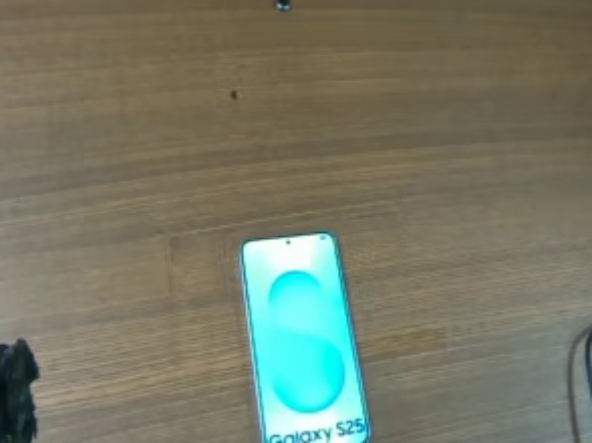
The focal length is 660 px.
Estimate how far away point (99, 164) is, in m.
0.459
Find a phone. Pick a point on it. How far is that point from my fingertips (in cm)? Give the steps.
Where the fingertips would meet: at (337, 381), depth ≈ 9.5 cm
Phone: at (309, 383), depth ≈ 43.2 cm
Forward = object depth − fingertip depth = 43.2 − 9.5 = 33.7 cm
Right of the fingertips ≈ -2.2 cm
Down from the fingertips ≈ 12.1 cm
Straight-line distance = √(forward² + right² + down²) = √(33.7² + (-2.2)² + 12.1²) = 35.9 cm
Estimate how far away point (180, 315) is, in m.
0.433
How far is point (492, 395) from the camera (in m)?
0.467
